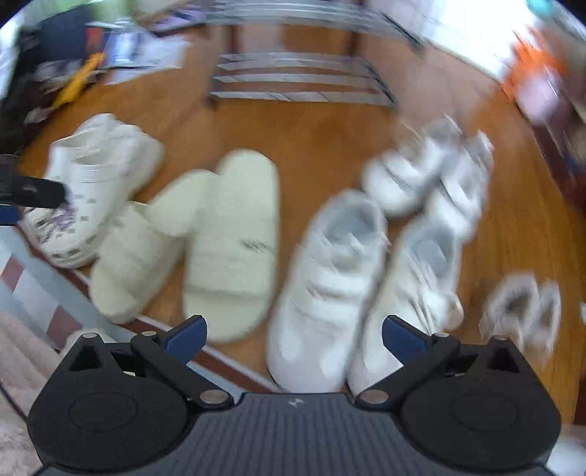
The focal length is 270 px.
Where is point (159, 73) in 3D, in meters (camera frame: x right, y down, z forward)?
(-0.390, -0.508, 0.596)

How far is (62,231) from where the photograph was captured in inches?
11.08

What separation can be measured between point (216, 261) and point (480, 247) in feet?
1.56

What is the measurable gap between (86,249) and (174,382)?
36.3 centimetres

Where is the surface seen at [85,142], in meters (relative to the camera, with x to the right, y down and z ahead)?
(-0.356, -0.180, 0.336)

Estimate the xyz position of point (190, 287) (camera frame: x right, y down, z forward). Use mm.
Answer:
(-121, 46, 299)

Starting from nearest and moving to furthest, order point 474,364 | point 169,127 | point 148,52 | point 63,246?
1. point 474,364
2. point 63,246
3. point 169,127
4. point 148,52

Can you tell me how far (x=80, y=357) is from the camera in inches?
2.43

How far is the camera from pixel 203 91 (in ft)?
1.82

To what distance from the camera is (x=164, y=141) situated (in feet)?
1.54

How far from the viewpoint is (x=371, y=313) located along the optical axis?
11.63 inches

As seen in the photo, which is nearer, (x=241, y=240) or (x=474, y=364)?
(x=474, y=364)

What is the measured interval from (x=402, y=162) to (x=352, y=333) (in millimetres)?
293

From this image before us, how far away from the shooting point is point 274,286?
35.3cm

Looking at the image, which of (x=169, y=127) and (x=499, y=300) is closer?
(x=499, y=300)

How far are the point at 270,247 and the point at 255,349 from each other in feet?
0.41

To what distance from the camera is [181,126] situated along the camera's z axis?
0.49 metres

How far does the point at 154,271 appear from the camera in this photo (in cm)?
30.6

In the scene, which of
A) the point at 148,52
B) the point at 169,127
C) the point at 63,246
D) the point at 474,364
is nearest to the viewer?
the point at 474,364

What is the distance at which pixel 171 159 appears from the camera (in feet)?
1.48

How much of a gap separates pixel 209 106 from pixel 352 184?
36.5 centimetres

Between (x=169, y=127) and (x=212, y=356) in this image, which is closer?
(x=212, y=356)

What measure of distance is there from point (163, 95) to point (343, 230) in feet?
1.86
